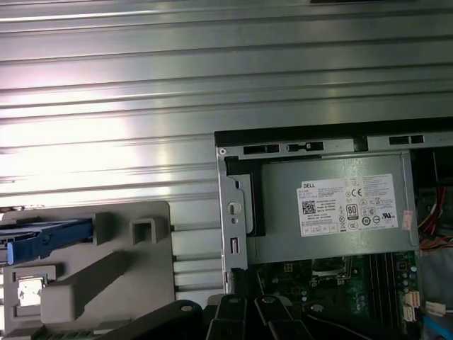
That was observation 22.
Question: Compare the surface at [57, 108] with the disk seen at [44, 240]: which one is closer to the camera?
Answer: the disk seen at [44, 240]

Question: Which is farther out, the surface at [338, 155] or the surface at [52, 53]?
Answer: the surface at [52, 53]

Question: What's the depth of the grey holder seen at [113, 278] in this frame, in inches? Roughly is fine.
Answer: about 13 inches

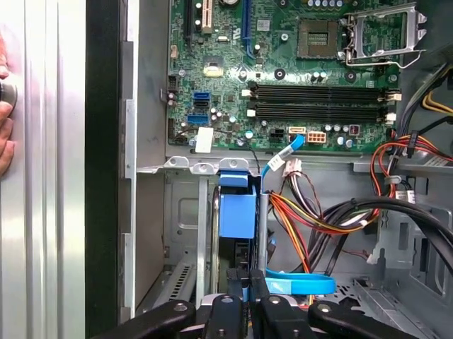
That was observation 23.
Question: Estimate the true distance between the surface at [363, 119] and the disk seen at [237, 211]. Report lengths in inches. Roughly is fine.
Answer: about 8 inches

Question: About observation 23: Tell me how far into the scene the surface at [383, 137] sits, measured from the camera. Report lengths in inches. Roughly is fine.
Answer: about 12 inches

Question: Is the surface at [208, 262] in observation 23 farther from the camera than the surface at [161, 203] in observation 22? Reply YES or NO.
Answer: NO

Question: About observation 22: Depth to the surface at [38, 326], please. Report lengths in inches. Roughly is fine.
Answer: about 14 inches

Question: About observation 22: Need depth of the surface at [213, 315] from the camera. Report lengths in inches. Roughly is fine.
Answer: about 4 inches

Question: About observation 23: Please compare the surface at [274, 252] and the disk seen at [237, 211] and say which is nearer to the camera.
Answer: the disk seen at [237, 211]

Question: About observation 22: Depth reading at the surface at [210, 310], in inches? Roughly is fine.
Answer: about 4 inches

